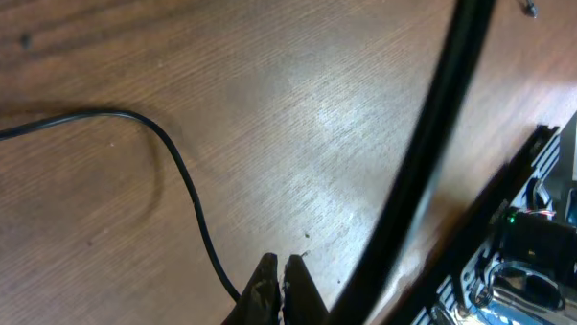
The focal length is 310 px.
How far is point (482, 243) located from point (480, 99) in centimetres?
15.9

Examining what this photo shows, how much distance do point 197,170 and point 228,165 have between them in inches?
0.70

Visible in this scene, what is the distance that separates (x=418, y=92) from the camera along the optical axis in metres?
0.265

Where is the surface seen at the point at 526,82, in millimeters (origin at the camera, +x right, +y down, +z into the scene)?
(306, -102, 395)

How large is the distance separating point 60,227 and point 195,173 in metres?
0.063

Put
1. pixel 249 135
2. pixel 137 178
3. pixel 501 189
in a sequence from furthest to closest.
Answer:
pixel 501 189, pixel 249 135, pixel 137 178

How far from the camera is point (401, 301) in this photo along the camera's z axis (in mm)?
322

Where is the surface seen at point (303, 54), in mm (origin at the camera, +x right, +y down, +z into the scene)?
(9, -66, 190)

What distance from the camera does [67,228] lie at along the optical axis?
0.138m

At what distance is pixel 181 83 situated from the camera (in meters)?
0.154

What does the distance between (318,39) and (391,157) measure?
4.76 inches

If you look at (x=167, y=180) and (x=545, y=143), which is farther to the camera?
(x=545, y=143)

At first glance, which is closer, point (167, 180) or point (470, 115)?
point (167, 180)

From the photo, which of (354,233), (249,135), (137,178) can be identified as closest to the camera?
(137,178)

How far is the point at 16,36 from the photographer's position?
11.6 centimetres

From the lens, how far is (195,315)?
0.185m

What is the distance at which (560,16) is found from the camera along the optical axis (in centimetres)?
41.2

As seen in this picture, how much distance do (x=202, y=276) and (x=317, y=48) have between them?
156 millimetres

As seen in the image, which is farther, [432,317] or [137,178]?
[432,317]

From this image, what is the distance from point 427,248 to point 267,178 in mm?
229

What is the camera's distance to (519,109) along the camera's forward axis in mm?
400

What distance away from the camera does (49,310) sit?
0.141m

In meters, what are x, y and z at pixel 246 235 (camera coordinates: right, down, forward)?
(-0.026, 0.045, 0.194)
